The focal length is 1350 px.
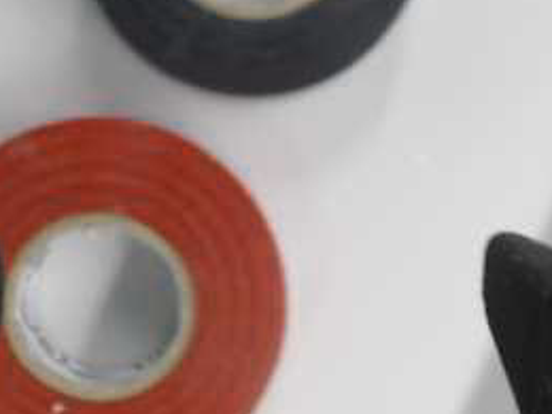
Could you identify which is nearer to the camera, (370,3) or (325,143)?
(370,3)

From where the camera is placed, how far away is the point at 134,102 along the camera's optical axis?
0.916ft

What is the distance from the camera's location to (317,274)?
0.928ft

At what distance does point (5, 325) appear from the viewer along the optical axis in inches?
10.37

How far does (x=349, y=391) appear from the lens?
0.284 metres

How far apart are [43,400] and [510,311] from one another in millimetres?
130

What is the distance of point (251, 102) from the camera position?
0.280 metres

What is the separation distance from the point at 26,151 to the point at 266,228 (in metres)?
0.049

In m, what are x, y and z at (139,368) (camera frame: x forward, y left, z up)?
(0.276, 0.028, -0.033)

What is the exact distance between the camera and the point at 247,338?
26.3cm

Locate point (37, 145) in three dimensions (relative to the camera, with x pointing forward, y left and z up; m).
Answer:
(0.259, 0.046, 0.012)

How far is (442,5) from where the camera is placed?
28.2 cm

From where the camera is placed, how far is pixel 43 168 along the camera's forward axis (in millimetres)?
259

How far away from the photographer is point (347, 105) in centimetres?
28.2

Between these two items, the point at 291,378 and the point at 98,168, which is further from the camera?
the point at 291,378

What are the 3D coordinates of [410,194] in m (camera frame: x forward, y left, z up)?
(0.283, -0.028, 0.003)

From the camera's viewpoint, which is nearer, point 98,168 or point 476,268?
point 98,168

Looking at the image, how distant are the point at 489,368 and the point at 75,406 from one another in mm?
87

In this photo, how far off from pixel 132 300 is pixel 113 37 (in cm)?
5.5

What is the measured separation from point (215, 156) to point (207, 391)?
5.0 centimetres

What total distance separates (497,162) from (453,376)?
1.81 inches
